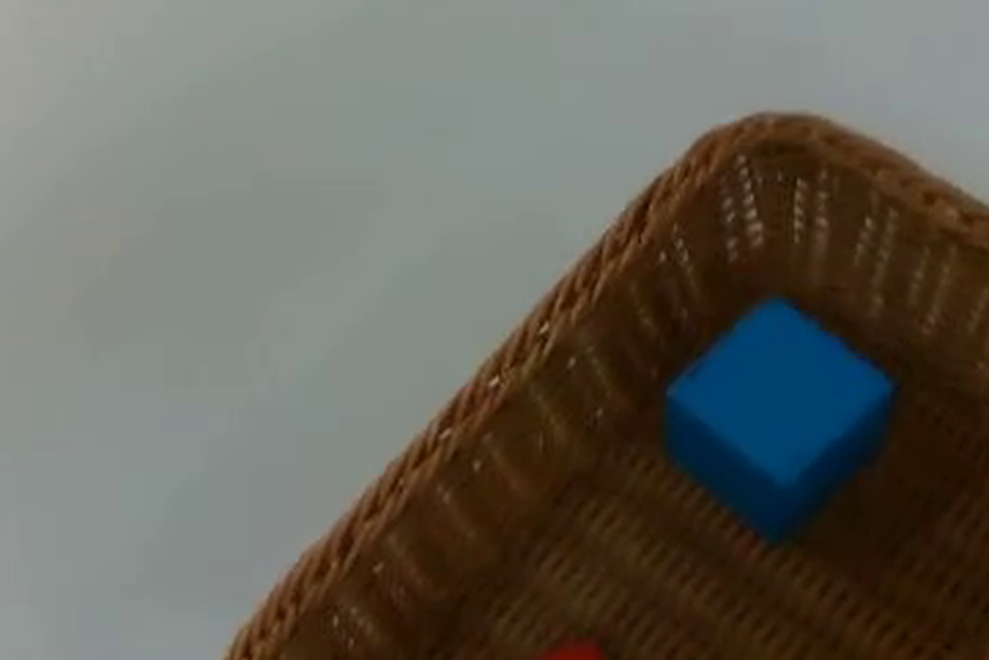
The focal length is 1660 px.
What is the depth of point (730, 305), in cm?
59.6
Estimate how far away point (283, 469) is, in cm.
60.8
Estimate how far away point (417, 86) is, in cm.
67.8
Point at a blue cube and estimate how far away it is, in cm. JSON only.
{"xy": [773, 417], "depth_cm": 51.9}
